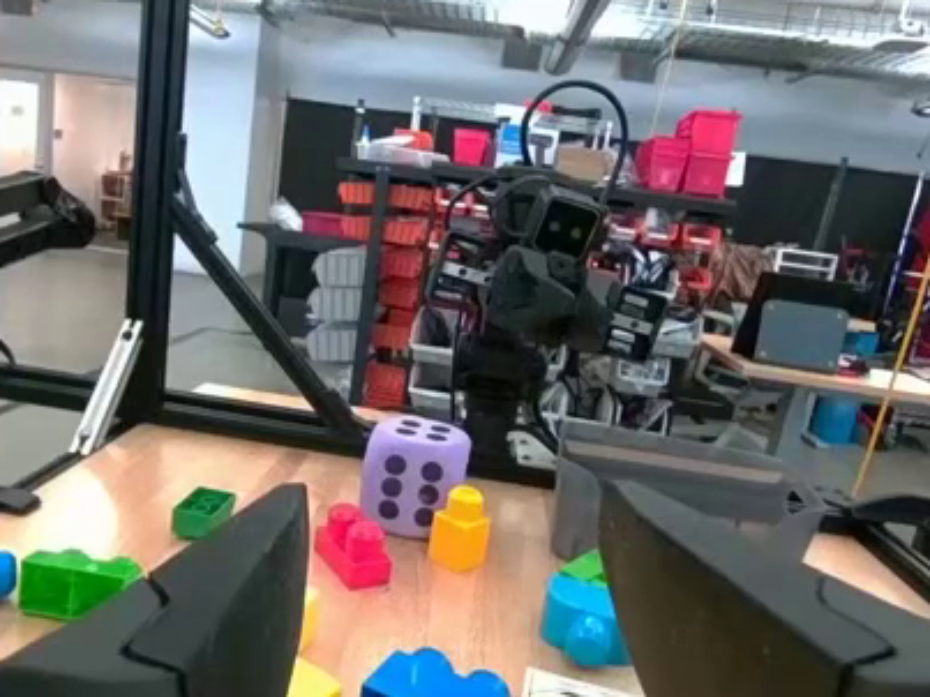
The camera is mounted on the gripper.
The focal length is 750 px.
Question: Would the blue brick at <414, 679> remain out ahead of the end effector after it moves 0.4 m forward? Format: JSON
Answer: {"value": false}

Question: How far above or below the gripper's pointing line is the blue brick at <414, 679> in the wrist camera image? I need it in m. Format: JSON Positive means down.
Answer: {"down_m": 0.21}

